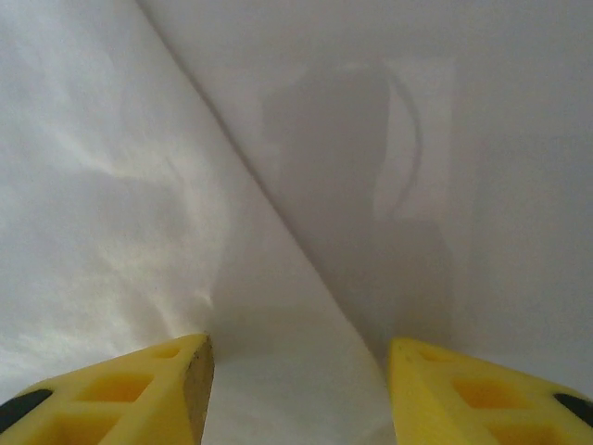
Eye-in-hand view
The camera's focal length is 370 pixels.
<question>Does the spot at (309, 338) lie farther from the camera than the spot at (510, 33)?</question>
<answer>yep</answer>
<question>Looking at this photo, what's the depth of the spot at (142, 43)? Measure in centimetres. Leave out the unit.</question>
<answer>7.9</answer>
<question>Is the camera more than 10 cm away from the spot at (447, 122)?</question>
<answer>nope</answer>
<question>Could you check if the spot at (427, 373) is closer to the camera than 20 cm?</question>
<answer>yep</answer>
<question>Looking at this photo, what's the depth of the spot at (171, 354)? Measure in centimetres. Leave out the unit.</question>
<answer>8.1</answer>
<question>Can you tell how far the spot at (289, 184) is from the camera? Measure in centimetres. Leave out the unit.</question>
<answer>8.6</answer>
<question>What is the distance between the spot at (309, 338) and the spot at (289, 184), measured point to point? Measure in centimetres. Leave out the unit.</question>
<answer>4.1</answer>
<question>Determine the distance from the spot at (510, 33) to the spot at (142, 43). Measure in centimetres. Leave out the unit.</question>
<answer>7.8</answer>
